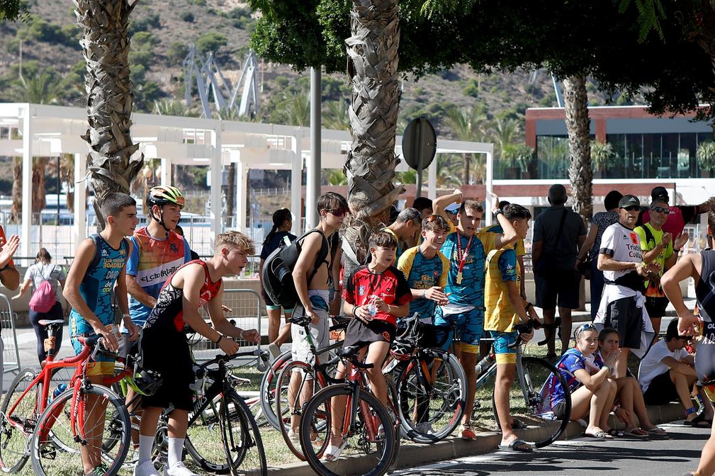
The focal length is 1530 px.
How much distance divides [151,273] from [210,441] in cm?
125

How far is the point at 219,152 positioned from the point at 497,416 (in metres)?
27.3

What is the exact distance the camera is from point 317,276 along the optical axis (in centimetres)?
1254

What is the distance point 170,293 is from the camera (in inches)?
392

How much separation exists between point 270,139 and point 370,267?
110 ft

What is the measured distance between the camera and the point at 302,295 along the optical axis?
479 inches

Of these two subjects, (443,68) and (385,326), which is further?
(443,68)

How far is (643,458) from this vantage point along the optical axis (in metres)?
12.3

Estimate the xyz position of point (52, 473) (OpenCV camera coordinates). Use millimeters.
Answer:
(-2002, 1545, 10096)

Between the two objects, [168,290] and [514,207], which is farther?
[514,207]

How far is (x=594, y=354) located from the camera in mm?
13253

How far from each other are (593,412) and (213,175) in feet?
88.5

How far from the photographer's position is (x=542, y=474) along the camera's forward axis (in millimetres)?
11393

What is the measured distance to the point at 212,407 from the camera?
403 inches

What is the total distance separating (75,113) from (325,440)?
24.7 metres

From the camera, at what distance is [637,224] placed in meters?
15.8

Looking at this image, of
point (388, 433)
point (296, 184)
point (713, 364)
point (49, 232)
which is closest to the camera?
point (713, 364)

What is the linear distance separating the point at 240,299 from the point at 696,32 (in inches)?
437

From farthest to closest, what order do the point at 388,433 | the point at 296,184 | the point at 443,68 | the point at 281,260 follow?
the point at 296,184 > the point at 443,68 > the point at 281,260 > the point at 388,433

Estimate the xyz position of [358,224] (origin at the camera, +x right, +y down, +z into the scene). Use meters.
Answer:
(0.01, -0.12, 14.28)

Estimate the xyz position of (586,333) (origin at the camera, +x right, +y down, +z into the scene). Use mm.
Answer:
(1972, 821, 13114)

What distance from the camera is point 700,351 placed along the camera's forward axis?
29.5 feet

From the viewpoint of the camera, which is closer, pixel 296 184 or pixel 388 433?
pixel 388 433
